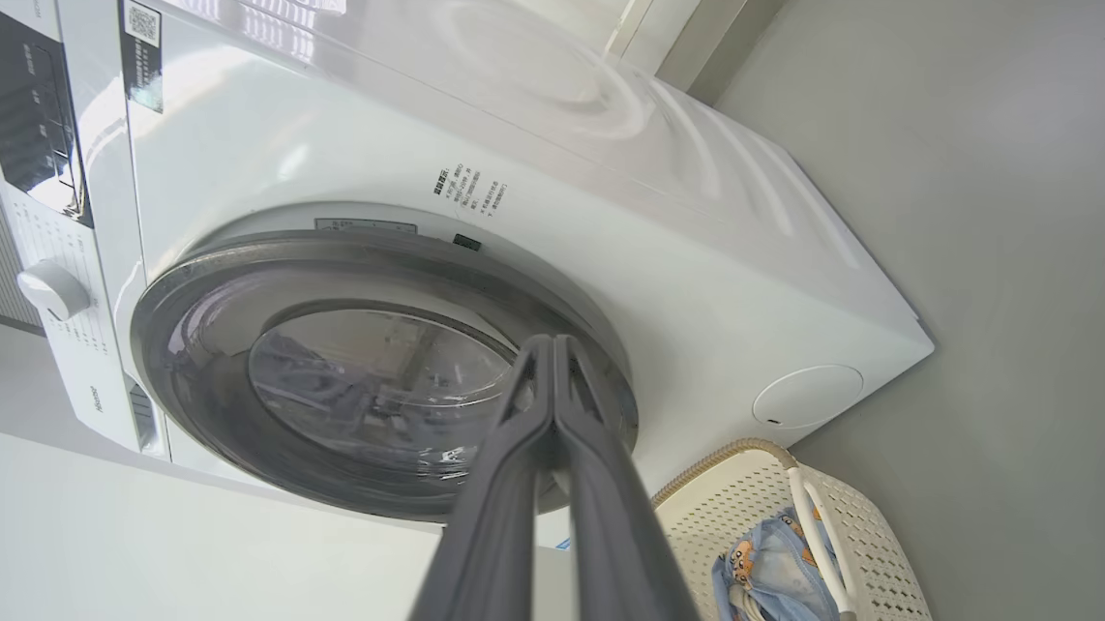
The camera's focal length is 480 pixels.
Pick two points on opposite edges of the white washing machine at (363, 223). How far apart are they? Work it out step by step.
Actual span: about 81.8 cm
Endpoints: (10, 223), (842, 223)
Span in pixels = 842 - 10 = 832 px
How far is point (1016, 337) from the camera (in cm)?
39.0
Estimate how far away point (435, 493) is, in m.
0.573
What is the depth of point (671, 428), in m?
0.514
